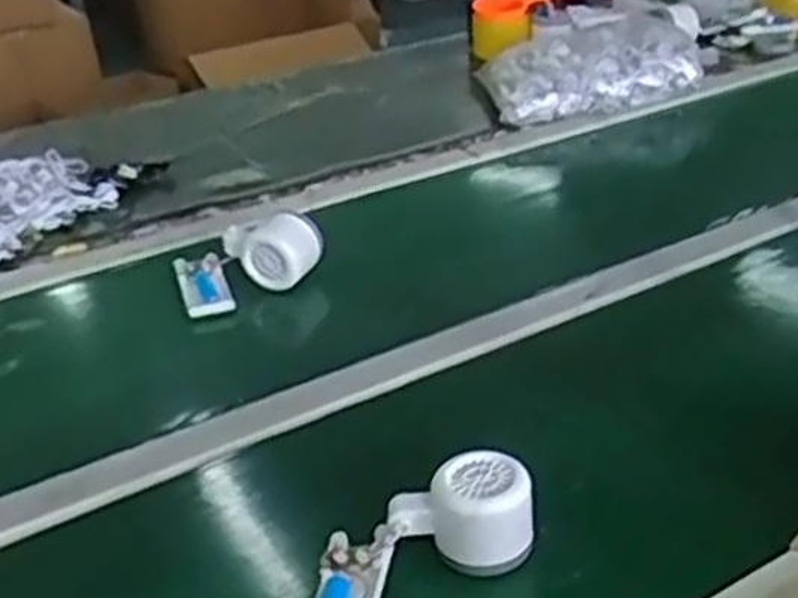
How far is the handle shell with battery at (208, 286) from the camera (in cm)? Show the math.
Edge pixels: (196, 259), (213, 317)
Real span ~ 5.3 cm
Span in the image = sqrt((213 - 196)**2 + (317 - 259)**2) = 60 px
Focal length ~ 1020 px
Distance = focal length * real span / span in the image = 1020 * 5.3 / 60 = 90.1 cm
